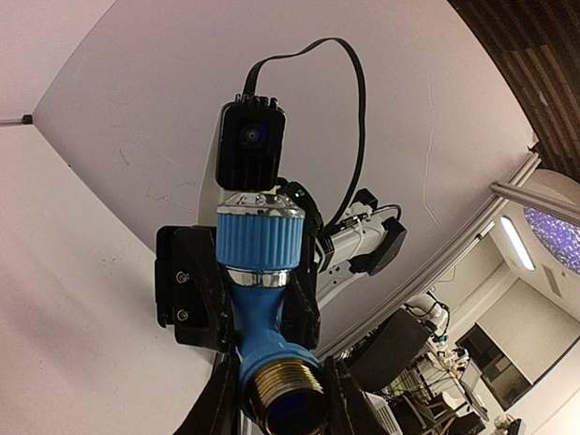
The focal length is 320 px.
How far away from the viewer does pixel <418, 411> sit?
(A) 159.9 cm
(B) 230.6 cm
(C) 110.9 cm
A
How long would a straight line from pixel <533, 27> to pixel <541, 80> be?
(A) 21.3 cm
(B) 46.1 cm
B
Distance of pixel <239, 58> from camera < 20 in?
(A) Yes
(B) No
B
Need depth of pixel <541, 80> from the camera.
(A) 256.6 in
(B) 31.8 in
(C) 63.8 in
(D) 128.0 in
C
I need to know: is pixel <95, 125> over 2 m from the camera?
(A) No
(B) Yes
A
